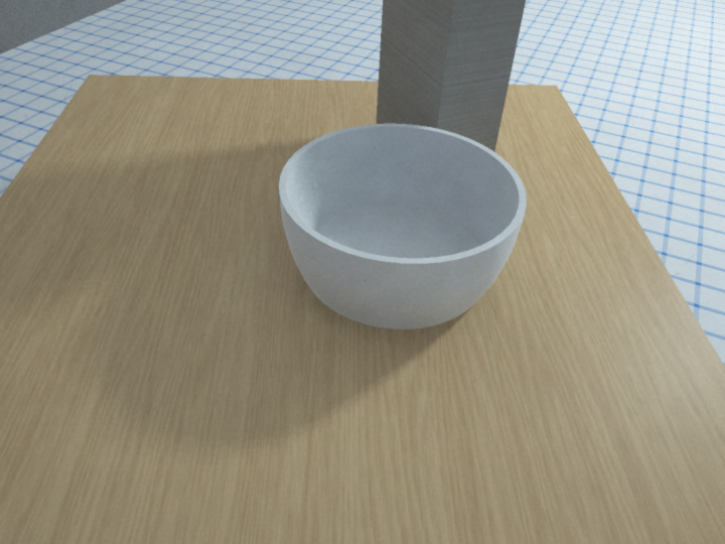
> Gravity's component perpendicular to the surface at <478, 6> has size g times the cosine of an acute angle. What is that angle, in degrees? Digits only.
90
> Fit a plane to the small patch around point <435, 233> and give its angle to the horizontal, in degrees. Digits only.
0
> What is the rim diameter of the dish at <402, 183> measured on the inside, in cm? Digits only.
11
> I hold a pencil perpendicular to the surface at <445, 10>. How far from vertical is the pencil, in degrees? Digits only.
90
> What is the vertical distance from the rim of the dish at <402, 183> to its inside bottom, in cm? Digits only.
5
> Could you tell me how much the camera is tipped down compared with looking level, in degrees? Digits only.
42
